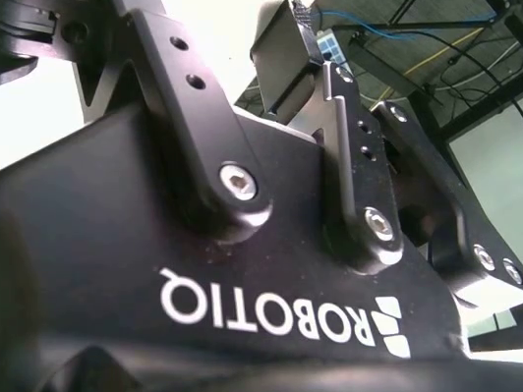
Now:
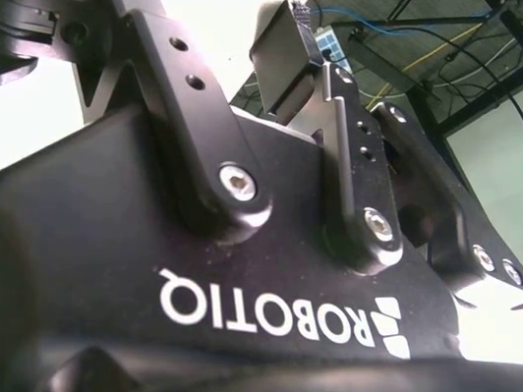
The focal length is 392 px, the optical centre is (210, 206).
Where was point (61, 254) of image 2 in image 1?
on the gripper
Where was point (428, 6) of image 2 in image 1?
[430, 9]
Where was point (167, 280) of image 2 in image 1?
moved
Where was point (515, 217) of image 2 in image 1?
[518, 224]
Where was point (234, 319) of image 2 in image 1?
moved
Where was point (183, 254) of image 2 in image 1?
moved
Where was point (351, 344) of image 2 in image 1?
moved
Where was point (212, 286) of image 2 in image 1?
moved
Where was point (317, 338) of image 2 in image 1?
moved
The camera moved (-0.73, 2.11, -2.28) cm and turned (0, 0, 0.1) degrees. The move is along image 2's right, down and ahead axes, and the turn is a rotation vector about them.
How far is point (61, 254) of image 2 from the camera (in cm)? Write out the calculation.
Same point in image 1: it moves with the camera, so can't triangulate
Depth by eye ≈ 6.2 cm
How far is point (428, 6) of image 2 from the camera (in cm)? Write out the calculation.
Same point in image 1: (430, 9)
Lens distortion: small
With the camera's turn undone = (430, 9) rotated by (0, 0, -0.1) degrees = (430, 9)
Parallax in y = 9 - 6 = 3 px, too small to triangulate
Depth by eye ≈ 128.9 cm
